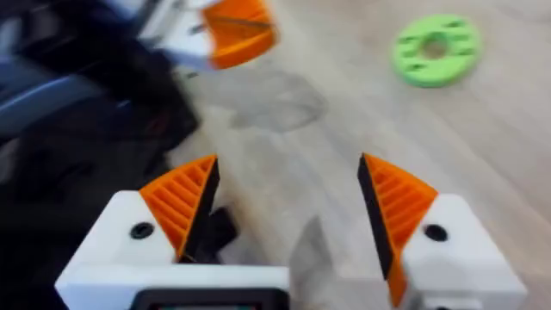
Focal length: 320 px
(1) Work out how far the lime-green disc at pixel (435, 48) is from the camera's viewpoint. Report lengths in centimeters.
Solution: 38.3 cm
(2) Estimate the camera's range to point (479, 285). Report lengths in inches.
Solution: 4.0 in
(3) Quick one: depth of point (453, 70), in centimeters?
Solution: 35.5 cm
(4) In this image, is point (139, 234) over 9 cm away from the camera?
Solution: Yep
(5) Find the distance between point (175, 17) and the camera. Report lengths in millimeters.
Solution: 284 mm
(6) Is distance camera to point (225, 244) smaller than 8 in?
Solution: Nope
